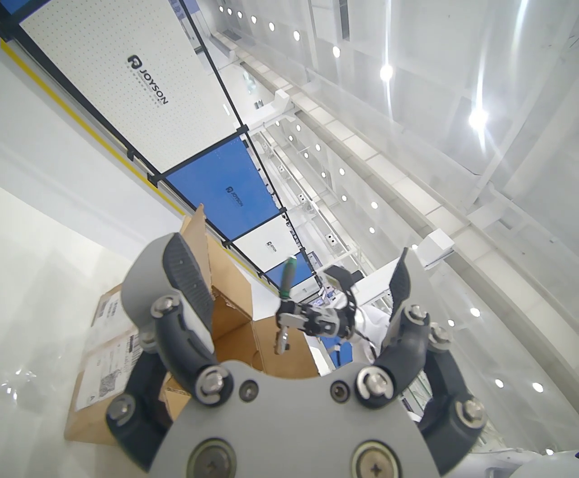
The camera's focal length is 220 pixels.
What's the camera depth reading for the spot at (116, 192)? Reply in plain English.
5 feet from the camera.

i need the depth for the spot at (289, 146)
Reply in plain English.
Somewhere near 39 feet.

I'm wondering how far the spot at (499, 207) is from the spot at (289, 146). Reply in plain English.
Looks like 31 feet.

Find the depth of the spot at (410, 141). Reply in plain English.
Depth: 25 feet.

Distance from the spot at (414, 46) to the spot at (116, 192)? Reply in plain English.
They're about 28 feet apart.

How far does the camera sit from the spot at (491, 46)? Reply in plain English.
Roughly 15 feet from the viewpoint.

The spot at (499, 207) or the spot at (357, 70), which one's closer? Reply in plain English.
The spot at (499, 207) is in front.

